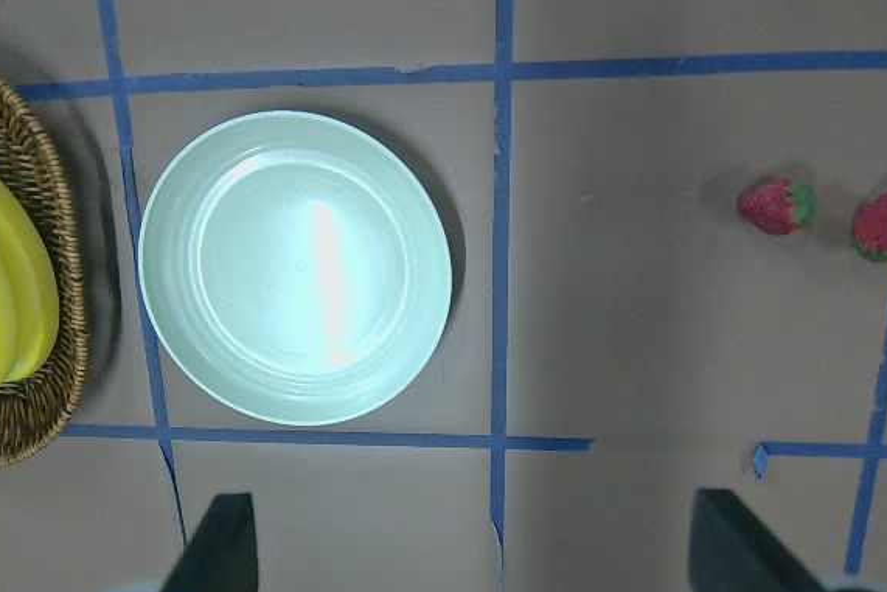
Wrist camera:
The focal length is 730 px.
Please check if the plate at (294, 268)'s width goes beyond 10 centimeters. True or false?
True
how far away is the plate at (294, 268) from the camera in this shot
About 467 millimeters
